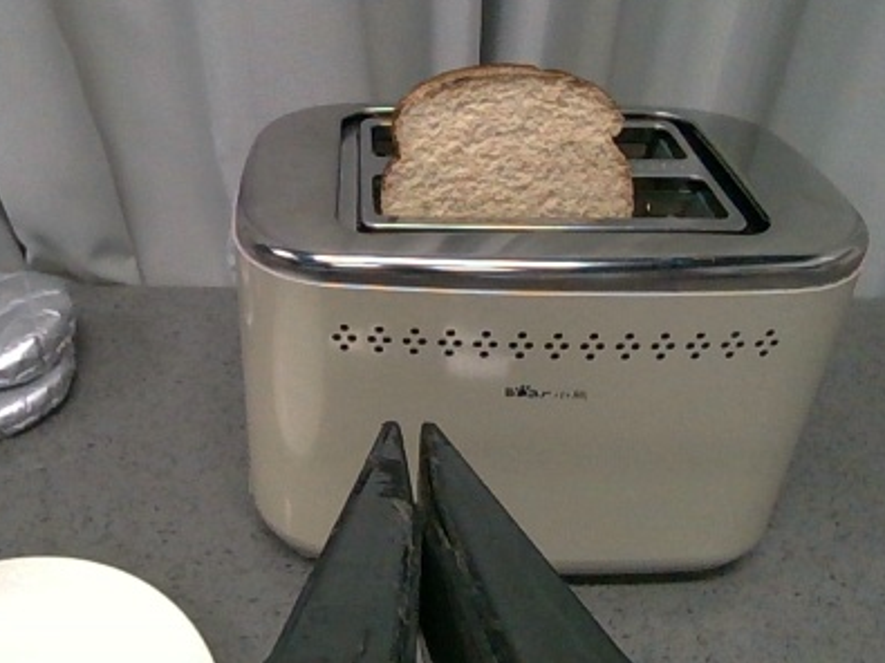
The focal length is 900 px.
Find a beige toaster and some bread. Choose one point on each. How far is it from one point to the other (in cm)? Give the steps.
Beige toaster: pixel (547, 348), depth ≈ 33.7 cm
Bread: pixel (511, 146), depth ≈ 35.4 cm
Gap across the image ≈ 7.9 cm
Depth gap = 35.4 - 33.7 = 1.7 cm
Distance = √(gap across the image² + depth gap²) = √(7.9² + 1.7²) = 8.1 cm
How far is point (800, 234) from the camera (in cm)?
33.4
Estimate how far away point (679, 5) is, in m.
0.544
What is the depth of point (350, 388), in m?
0.355
